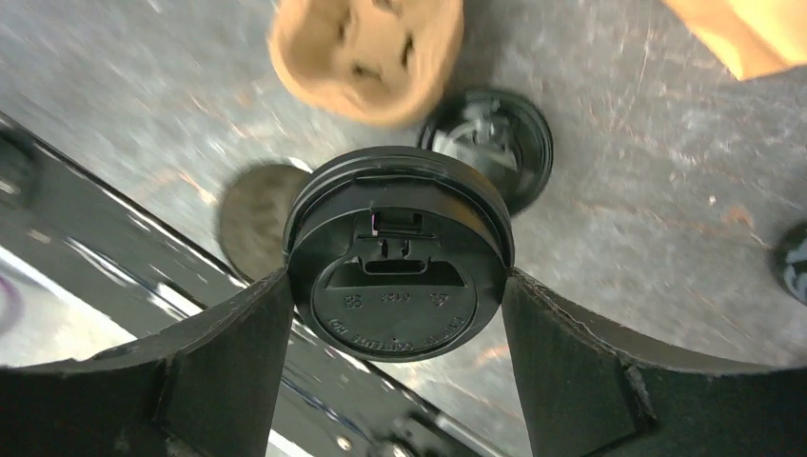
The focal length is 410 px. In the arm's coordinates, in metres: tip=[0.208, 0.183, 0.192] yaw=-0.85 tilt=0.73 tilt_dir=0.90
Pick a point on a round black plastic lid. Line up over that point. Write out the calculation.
Round black plastic lid: pixel (485, 128)
Where the gripper would land: (397, 276)
Error right in the image: about 0.036 m
Error up in the image: about 0.063 m
Image right, in the arm's axes = (cos(yaw), sin(yaw)) = (cos(-0.85), sin(-0.85)) = (0.660, -0.751)
Image up, in the arm's axes = (-sin(yaw), cos(yaw)) = (0.751, 0.660)
Move = error right * image right + error up * image up = 0.036 * (0.660, -0.751) + 0.063 * (0.751, 0.660) = (0.071, 0.015) m
Goal = tip + move = (0.208, 0.183) + (0.071, 0.015) = (0.279, 0.198) m
Distance to move = sqrt(0.071^2 + 0.015^2) = 0.073 m
Lined up before the move (within 0.02 m)? 0.073 >= 0.02, so no
